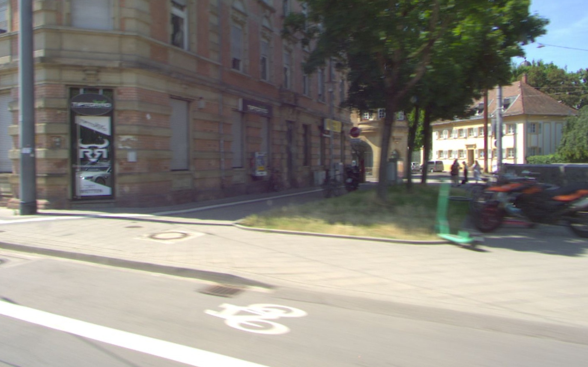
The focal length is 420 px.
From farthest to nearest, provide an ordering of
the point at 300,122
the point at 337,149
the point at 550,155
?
the point at 550,155 > the point at 337,149 > the point at 300,122

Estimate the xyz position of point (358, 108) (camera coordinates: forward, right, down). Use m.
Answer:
(16.12, 2.40, -2.77)

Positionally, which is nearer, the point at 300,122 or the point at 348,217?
the point at 348,217

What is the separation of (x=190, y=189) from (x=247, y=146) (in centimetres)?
452

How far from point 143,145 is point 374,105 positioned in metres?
8.49

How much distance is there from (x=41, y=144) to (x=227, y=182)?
7219 mm

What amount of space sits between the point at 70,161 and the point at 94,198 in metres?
1.24

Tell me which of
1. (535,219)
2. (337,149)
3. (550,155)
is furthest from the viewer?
(550,155)

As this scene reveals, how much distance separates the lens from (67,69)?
11.1 metres

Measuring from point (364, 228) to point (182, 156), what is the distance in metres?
7.84

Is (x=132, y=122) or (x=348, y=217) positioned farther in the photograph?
(x=132, y=122)

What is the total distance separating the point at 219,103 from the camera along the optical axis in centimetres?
1583

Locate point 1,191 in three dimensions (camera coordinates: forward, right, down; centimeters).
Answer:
(1202, -886, 26)

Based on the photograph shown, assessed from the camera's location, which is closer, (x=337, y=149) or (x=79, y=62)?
(x=79, y=62)

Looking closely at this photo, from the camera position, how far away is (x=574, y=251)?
7.29 metres

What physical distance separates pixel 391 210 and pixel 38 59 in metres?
10.4

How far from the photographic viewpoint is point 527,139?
58770mm

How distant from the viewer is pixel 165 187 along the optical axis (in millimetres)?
13128

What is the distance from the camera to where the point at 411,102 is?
610 inches

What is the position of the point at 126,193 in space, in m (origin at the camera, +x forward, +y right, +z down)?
(11.84, -4.85, 0.28)

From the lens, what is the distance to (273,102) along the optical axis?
66.3 feet

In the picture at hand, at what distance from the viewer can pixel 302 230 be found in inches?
340

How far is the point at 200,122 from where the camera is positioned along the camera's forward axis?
14.8m
